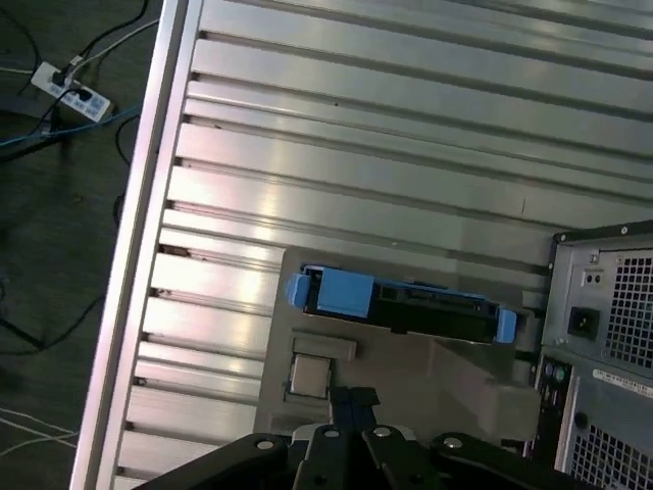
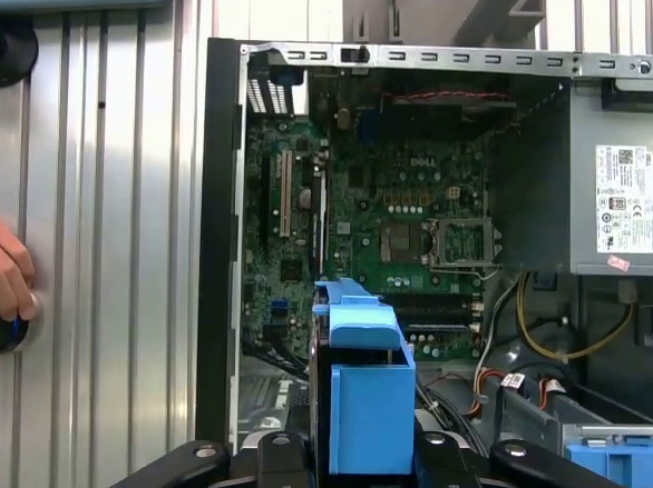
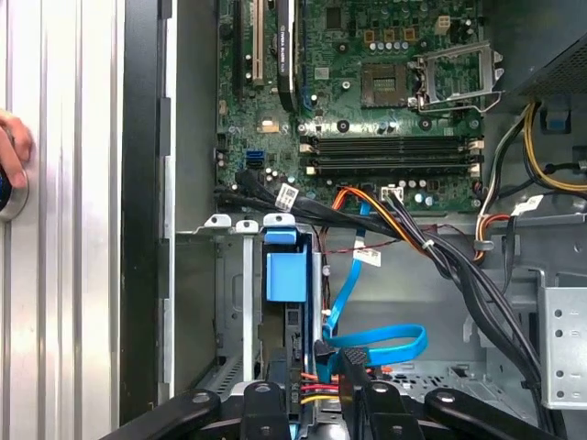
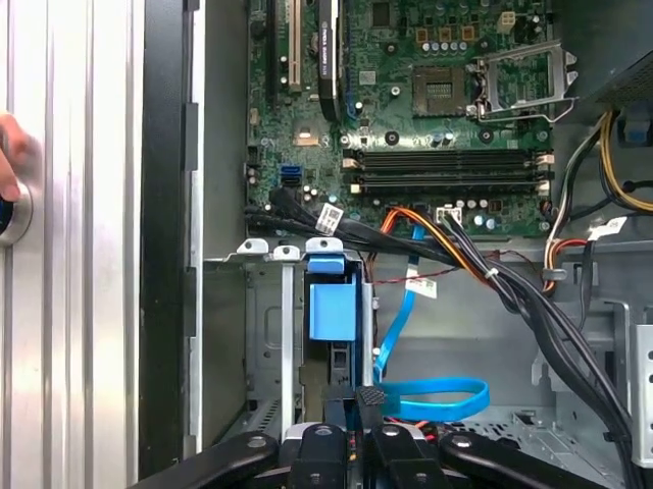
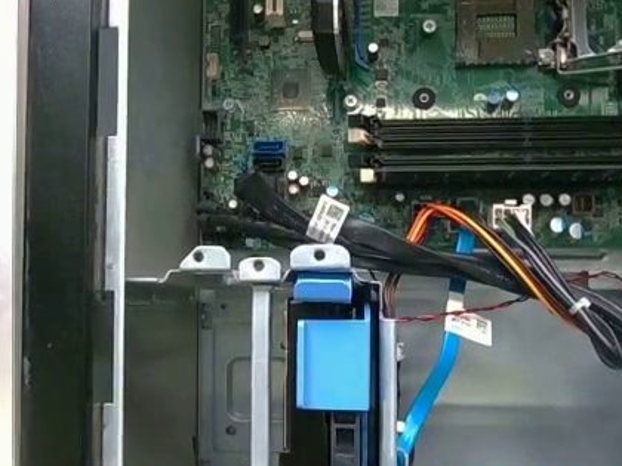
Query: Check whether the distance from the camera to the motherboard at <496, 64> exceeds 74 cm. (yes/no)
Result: no
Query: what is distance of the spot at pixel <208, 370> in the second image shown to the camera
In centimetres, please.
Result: ~28.7 cm
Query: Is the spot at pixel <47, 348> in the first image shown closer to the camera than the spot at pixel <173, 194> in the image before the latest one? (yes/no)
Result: no
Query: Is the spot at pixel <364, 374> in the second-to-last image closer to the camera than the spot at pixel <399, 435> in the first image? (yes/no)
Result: no
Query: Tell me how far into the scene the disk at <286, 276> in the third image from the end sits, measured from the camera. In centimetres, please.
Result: ~19.8 cm
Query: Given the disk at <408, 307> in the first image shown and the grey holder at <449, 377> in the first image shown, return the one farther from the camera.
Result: the grey holder
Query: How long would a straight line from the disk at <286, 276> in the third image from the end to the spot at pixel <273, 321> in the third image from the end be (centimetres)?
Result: ~2.7 cm
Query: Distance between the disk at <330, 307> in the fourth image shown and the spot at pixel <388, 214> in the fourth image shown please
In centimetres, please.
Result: ~14.0 cm
